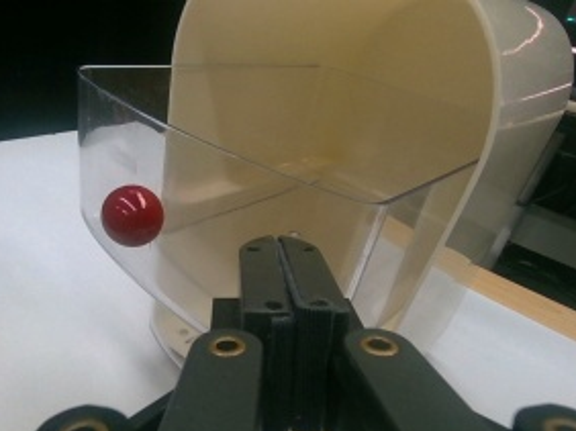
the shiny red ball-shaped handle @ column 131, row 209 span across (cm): 1.4
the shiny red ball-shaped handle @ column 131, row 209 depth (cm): 10.2
